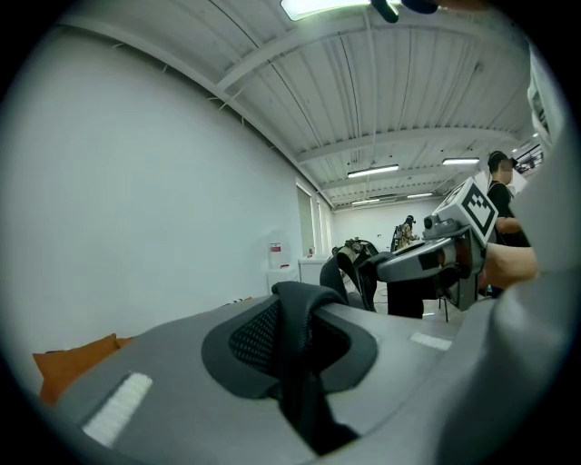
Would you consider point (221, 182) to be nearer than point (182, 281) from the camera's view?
No

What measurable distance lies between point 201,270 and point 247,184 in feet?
3.456

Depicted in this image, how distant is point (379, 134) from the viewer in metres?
1.893

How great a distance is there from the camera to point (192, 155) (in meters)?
0.926

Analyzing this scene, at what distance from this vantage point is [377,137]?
191.2cm

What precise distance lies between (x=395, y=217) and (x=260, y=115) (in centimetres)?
557.5

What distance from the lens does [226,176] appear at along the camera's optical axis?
4.108ft

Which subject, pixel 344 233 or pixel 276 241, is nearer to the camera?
pixel 276 241

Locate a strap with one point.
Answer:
[304, 400]

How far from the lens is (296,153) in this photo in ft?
8.421

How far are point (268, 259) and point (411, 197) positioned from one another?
5.939 meters

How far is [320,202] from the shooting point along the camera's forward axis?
176.33 inches

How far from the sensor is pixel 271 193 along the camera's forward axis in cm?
198.7

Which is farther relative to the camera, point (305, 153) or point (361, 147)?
point (305, 153)

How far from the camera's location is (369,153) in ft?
8.358

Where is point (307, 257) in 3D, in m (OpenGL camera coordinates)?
(0.396, -0.583, -2.958)

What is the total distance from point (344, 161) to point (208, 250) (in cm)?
331.5

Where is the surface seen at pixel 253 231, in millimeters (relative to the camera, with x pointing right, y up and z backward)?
(-408, -1, -1540)
